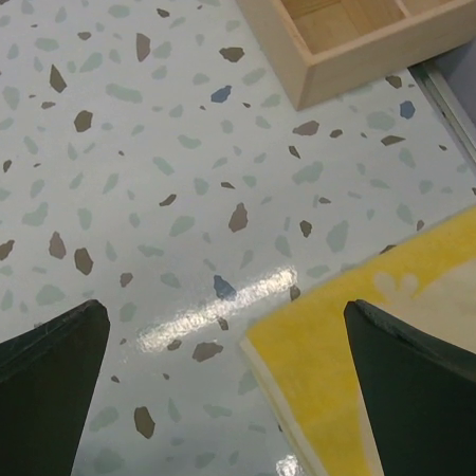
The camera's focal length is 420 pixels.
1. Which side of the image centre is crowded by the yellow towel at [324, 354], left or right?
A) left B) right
B)
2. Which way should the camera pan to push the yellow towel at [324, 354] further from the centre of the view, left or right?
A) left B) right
A)
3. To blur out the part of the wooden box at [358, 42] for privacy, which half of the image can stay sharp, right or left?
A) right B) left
B)
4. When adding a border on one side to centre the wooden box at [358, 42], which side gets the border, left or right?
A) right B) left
A)
